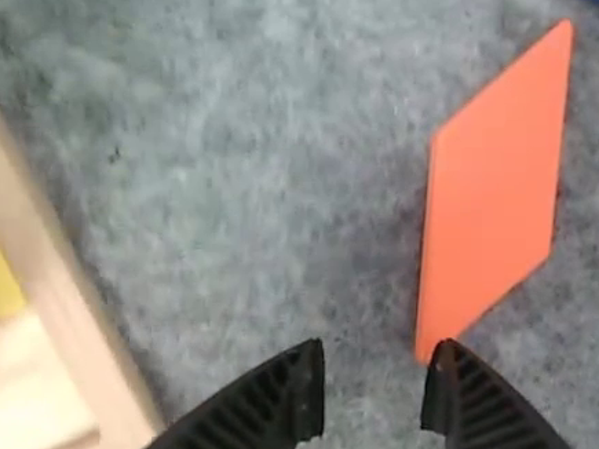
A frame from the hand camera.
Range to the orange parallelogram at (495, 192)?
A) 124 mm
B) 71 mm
A)
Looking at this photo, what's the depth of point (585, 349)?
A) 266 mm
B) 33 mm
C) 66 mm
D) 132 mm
D)
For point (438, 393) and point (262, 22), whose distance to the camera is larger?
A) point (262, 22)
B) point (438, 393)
A)
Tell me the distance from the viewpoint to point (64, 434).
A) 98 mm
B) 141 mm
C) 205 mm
B)
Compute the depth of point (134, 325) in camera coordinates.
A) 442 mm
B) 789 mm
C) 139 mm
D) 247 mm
C)
